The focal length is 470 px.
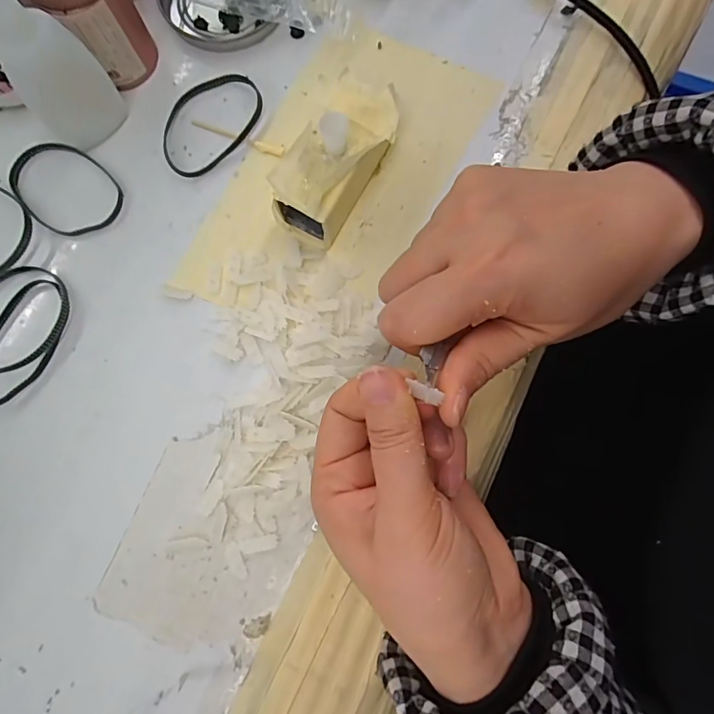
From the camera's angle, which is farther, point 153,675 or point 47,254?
point 47,254

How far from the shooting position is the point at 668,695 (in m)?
0.229

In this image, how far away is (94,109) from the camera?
266 millimetres

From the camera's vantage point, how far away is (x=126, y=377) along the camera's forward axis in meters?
0.254

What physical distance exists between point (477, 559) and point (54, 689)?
8.50 inches

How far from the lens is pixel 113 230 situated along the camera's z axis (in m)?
0.269

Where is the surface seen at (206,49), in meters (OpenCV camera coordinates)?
(-0.092, -0.189, 0.289)

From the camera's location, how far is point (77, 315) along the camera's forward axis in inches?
10.25

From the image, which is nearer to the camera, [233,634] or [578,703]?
[578,703]

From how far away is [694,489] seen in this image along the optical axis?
0.897 feet

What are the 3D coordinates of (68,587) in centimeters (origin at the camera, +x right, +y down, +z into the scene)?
(-14.4, 11.5, 23.5)

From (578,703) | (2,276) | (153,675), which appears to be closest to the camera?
(578,703)

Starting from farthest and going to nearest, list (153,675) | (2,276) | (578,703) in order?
(2,276) > (153,675) > (578,703)

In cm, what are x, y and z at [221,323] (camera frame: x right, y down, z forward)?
(-7.4, -1.8, 25.7)

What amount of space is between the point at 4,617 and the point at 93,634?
48 millimetres

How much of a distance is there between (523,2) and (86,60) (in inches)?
10.30

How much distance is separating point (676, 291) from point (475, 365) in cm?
11.0

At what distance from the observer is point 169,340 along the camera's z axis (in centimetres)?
25.8

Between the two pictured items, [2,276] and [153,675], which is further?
[2,276]

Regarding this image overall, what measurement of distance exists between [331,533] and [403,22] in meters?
0.300

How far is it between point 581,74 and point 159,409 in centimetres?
31.1

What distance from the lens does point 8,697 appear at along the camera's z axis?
22.7 centimetres

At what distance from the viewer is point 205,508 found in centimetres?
23.8
